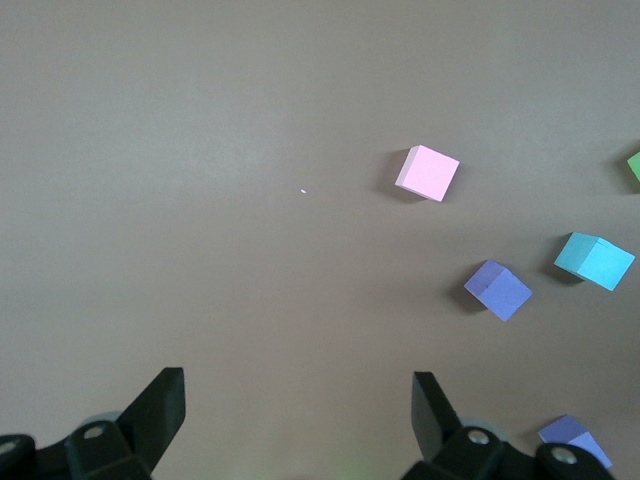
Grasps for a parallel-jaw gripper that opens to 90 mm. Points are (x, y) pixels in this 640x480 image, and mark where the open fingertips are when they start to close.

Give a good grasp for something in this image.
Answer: [[480, 308], [513, 270]]

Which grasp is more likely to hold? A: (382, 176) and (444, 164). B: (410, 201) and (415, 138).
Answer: B

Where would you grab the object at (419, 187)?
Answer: [[400, 161], [449, 186]]

